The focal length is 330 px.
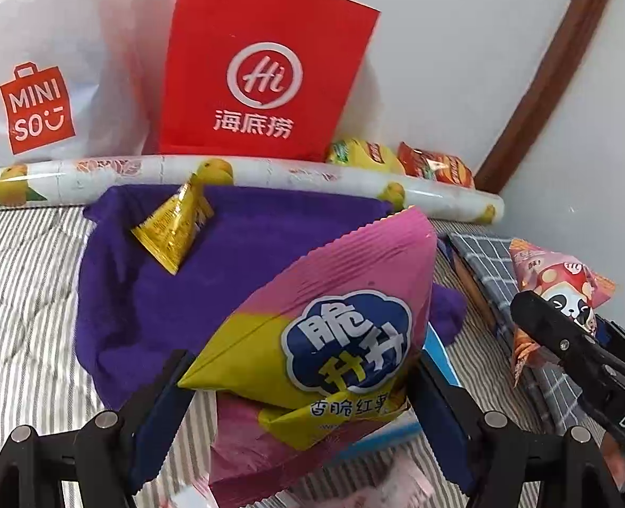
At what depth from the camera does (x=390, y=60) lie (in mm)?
450

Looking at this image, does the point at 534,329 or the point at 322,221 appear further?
the point at 322,221

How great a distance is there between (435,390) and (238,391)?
58 millimetres

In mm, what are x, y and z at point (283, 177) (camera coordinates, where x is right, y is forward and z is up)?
(-33, 373, 90)

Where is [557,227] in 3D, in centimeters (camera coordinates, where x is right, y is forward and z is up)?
(52.1, 54.8, 6.3)

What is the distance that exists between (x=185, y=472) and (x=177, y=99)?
0.360m

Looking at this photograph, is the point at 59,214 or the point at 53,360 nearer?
the point at 53,360

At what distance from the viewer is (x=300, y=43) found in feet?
0.997

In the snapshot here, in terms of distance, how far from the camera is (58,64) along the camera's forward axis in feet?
0.666

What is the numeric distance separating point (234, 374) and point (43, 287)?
0.268m

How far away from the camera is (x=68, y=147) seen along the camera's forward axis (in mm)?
268

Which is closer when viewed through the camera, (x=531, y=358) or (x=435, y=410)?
(x=435, y=410)

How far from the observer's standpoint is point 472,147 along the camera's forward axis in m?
0.640

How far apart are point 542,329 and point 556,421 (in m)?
0.263

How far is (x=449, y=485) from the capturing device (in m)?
0.213

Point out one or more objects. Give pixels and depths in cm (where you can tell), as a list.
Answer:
- yellow triangular packet (173, 227): 28.1 cm
- red paper bag (264, 64): 31.2 cm
- purple cloth (178, 292): 27.3 cm
- white Miniso bag (40, 47)
- rolled printed sheet (306, 175): 38.3 cm

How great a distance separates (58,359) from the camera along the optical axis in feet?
0.624

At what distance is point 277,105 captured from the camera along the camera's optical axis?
1.171 ft
